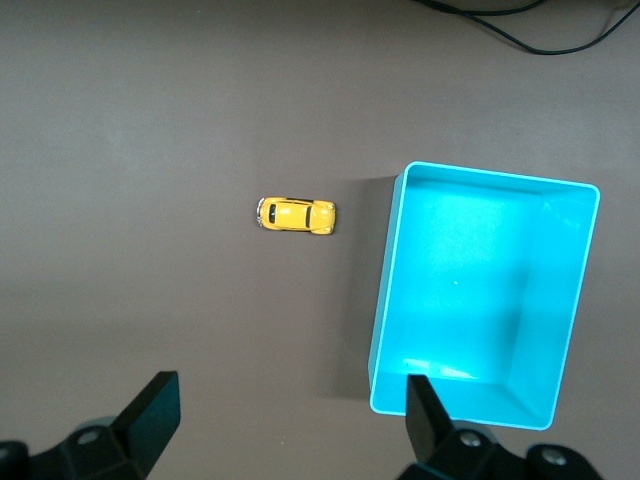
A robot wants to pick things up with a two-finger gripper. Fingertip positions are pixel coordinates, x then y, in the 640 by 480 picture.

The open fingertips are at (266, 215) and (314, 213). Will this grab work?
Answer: No

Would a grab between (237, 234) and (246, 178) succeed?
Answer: No

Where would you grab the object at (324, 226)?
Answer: [[294, 236], [297, 192]]

